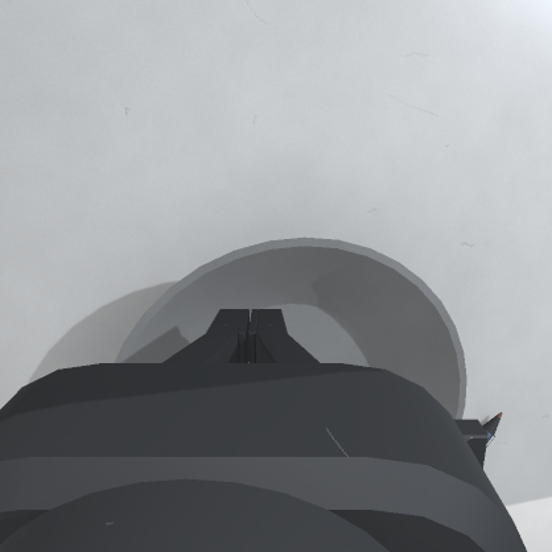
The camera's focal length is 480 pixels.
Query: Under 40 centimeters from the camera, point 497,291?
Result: yes
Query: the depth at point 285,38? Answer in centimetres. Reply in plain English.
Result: Around 16.7 centimeters.
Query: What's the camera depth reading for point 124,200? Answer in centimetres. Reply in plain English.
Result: Point 124,200 sits about 17.2 centimeters away.
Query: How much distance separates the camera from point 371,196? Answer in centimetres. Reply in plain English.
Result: 18.8 centimeters from the camera.
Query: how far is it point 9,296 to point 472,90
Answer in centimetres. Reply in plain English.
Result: ~18.9 centimeters
